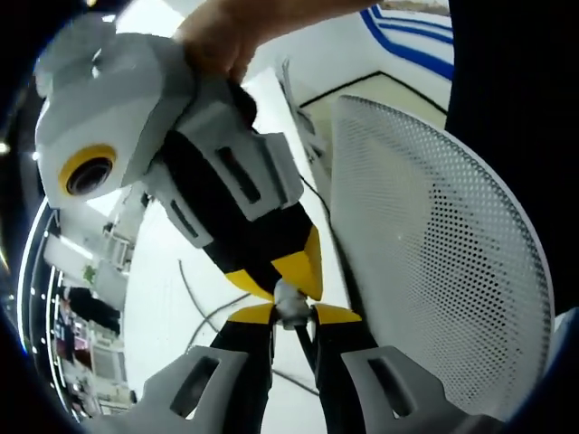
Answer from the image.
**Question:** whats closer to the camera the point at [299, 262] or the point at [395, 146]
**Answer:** point at [299, 262]

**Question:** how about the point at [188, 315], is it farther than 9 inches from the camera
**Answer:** Yes.

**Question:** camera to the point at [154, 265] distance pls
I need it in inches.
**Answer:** 25.0

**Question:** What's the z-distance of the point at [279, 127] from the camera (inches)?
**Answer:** 23.9

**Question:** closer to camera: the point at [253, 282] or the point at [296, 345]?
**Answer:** point at [253, 282]

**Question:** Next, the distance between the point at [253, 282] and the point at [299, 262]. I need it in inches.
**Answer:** 1.4

